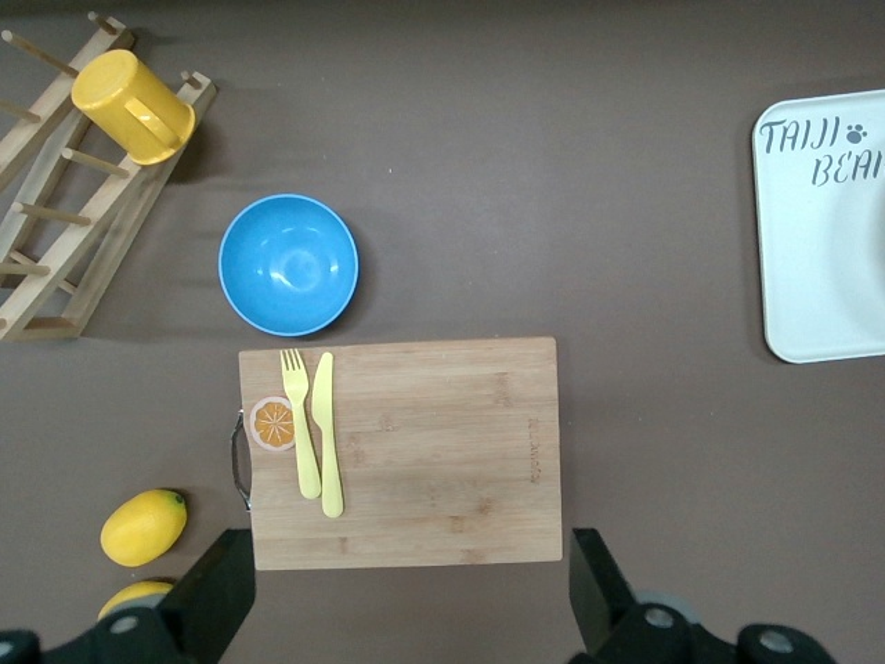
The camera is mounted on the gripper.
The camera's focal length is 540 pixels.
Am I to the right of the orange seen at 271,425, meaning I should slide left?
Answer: Yes
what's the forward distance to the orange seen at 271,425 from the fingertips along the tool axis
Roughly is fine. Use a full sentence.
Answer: Along where the gripper points, the separation between its tips and the orange seen at 271,425 is 0.39 metres.
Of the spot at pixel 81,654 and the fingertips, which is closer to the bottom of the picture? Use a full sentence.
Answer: The spot at pixel 81,654 is closer to the bottom edge than the fingertips.
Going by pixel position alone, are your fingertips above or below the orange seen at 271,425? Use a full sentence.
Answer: In the photo, the fingertips are below the orange seen at 271,425.
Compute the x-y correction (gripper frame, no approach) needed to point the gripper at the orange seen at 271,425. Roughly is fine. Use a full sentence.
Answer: The alignment correction needed for the orange seen at 271,425 in the tool frame is 0.17 metres left and 0.06 metres down.
